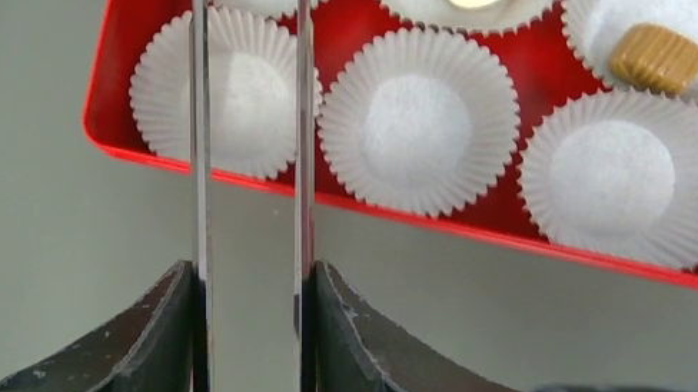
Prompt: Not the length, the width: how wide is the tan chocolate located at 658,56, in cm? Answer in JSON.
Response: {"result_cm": 2.7}

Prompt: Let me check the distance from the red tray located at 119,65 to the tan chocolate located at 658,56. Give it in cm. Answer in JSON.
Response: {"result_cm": 19.7}

